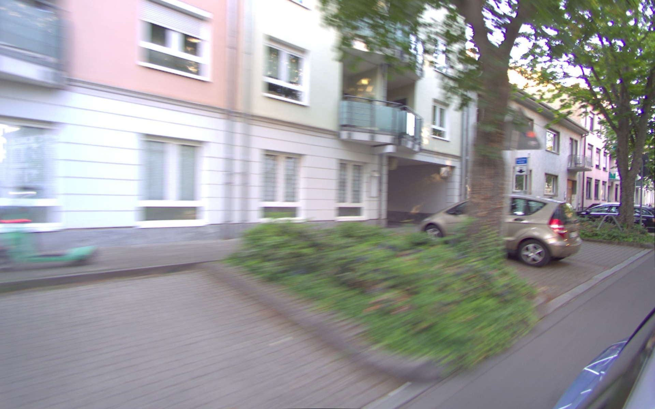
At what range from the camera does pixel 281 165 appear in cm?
989

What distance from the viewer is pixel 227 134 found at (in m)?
8.57

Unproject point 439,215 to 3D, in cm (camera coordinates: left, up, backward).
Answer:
(-328, -39, -952)

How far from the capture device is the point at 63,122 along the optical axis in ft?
21.3

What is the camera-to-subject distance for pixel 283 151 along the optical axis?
993 cm

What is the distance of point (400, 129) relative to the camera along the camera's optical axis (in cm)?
1195

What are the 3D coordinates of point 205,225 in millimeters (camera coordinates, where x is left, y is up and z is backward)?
(2889, -578, -8293)

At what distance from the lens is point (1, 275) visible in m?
4.49

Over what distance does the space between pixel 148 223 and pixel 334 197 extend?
18.0 feet

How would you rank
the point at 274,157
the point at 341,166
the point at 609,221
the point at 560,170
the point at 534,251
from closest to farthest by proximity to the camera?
the point at 534,251, the point at 274,157, the point at 341,166, the point at 609,221, the point at 560,170

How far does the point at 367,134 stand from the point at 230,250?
20.4ft

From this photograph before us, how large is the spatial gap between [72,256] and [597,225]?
1617 centimetres

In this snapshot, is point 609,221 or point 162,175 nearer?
point 162,175

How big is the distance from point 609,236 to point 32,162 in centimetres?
1694

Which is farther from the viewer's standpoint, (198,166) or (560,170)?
(560,170)

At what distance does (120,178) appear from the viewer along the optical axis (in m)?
7.14

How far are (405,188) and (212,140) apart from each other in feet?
40.0

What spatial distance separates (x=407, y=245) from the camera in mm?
5283

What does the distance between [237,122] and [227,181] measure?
1528 millimetres

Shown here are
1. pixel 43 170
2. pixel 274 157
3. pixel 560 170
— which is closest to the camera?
pixel 43 170

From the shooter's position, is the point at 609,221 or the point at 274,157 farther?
the point at 609,221

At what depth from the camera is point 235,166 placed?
8.79m

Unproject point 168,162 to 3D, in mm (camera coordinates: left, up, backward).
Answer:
(3599, 852, -7886)
